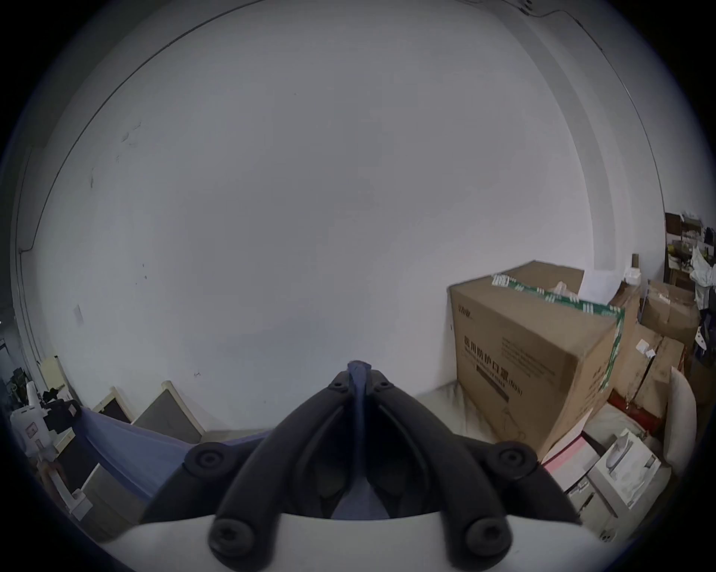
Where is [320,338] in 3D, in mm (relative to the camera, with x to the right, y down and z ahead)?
(-146, 206, 808)

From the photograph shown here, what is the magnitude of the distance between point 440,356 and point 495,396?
1.067ft

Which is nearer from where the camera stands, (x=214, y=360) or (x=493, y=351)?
(x=493, y=351)

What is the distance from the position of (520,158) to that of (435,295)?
2.649ft

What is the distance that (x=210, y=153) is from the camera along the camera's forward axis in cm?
61.4

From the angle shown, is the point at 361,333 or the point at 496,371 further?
the point at 361,333

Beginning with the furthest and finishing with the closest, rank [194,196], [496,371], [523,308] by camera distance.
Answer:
[194,196], [496,371], [523,308]

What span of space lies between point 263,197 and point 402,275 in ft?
1.946

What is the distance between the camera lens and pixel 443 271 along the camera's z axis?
0.795 m

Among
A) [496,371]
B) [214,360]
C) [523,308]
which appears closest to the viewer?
[523,308]

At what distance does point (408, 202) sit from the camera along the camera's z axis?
727 mm

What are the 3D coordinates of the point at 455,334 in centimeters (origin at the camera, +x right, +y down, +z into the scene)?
(43.2, 21.7, 86.6)

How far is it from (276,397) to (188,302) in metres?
0.585

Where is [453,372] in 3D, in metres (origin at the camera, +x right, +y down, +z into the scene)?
(0.463, 0.420, 0.906)

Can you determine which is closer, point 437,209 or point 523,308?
point 523,308

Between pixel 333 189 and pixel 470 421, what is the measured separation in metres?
1.053

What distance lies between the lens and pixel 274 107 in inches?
23.45

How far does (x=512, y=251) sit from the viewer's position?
0.790 m

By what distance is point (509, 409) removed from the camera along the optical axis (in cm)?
49.7

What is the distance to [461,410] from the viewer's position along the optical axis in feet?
2.458

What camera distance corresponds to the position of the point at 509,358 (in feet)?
1.628

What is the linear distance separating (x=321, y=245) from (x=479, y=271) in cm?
65.1

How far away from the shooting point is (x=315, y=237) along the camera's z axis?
0.729 metres
